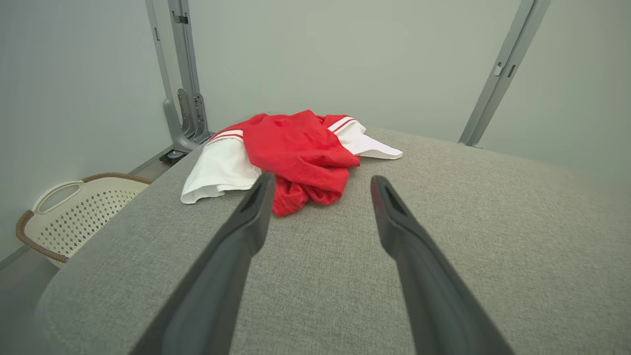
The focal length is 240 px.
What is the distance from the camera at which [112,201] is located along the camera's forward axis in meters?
0.617

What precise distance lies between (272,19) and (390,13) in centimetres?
33.8

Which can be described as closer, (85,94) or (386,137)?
(386,137)

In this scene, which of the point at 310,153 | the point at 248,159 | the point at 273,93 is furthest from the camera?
the point at 273,93

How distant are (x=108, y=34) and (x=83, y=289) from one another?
62.2 cm

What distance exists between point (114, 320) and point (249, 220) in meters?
0.204

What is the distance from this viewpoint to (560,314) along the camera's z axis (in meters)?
0.201

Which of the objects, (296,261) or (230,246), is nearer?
(230,246)

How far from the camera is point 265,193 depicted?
0.295ft

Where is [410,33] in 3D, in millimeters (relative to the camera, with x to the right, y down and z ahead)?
(262, -372, 648)

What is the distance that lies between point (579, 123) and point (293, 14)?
901 mm

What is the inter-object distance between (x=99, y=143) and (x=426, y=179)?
75.3 cm

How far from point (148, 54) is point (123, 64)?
0.271 ft

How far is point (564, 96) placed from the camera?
642mm

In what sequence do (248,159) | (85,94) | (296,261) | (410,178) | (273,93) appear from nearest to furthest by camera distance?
(296,261)
(248,159)
(410,178)
(85,94)
(273,93)

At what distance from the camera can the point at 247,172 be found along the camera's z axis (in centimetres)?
30.0

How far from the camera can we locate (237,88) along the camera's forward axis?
842 millimetres

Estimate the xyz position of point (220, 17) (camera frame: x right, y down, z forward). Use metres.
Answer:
(-0.294, -0.471, 0.732)

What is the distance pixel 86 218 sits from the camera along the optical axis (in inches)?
22.79

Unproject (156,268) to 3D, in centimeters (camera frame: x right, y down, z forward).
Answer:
(-14.5, 9.1, 21.3)

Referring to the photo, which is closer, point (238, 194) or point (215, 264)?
point (215, 264)

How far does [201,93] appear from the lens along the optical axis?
887 mm

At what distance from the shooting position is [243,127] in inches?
13.09
